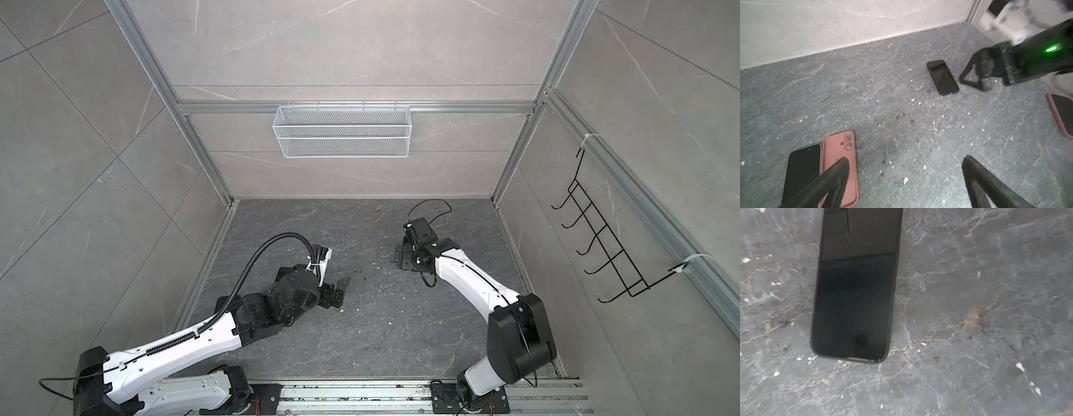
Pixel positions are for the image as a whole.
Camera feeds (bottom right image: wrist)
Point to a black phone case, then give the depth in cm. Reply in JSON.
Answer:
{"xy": [856, 275], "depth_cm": 20.6}

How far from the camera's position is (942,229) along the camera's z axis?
23.7 cm

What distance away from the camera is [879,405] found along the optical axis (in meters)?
0.203

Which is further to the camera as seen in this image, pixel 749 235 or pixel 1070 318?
pixel 1070 318

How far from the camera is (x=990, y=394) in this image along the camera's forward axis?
225 millimetres

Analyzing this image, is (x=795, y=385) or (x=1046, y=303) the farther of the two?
(x=1046, y=303)

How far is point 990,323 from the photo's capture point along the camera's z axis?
23.4 cm

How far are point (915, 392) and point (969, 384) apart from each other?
48 mm

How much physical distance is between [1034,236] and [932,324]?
0.118 meters

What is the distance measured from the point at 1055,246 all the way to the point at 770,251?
0.268m

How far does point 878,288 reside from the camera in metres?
0.208

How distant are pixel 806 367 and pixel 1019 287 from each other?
20.9 cm

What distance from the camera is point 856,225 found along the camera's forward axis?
211 millimetres

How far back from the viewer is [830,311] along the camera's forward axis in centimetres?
19.9

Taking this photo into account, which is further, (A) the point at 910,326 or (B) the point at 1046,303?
(B) the point at 1046,303

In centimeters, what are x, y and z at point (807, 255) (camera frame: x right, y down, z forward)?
(-9.9, -5.4, 20.7)

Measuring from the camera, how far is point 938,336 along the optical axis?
0.223m

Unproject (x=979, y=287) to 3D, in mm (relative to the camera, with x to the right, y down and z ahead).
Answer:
(62, -20, 236)
